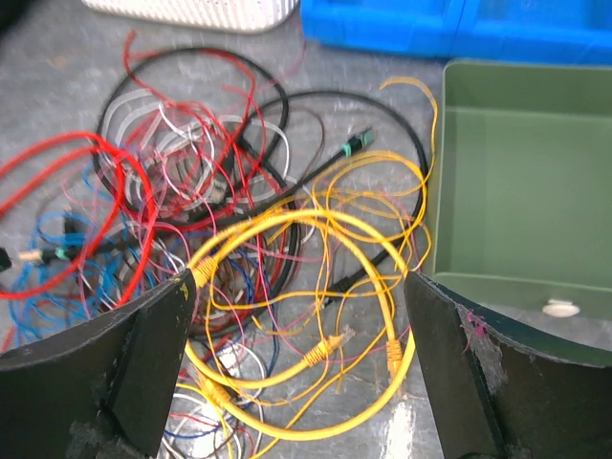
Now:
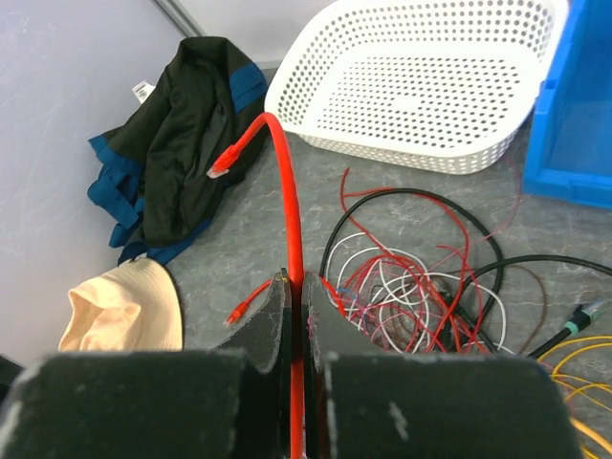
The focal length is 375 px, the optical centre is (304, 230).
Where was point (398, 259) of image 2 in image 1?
[184, 107]
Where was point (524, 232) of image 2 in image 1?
[307, 81]
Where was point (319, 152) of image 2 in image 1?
[101, 17]
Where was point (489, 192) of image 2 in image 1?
[277, 49]
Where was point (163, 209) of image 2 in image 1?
out of view
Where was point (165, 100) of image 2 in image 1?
out of view
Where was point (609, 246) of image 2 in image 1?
[373, 86]
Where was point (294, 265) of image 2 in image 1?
moved
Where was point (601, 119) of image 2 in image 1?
out of view
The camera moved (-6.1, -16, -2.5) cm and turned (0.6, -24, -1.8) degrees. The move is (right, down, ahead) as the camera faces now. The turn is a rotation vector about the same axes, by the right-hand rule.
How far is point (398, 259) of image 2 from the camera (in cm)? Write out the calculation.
Match in image 1: (184, 107)
Lens distortion: small
Without the rotation = (184, 107) rotated by (-0.6, 24, 1.8) degrees = (349, 115)
Parallax in y = 115 - 259 = -144 px
Pixels from centre = 115 - 230 = -115 px
Depth = (focal length * move down - pixels from centre * move ahead) / parallax = (375 * (-16) - (-115) * (-2.5)) / (-144) = (-6000 - 287.5) / (-144) = -6287.5 / (-144) = 43.7 cm
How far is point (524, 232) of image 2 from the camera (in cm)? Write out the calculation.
Match in image 1: (307, 81)
Lens distortion: small
Without the rotation = (307, 81) rotated by (-0.6, 24, 1.8) degrees = (480, 74)
Parallax in y = 74 - 232 = -158 px
Pixels from centre = 74 - 230 = -156 px
Depth = (focal length * move down - pixels from centre * move ahead) / parallax = (375 * (-16) - (-156) * (-2.5)) / (-158) = (-6000 - 390) / (-158) = -6390 / (-158) = 40.4 cm
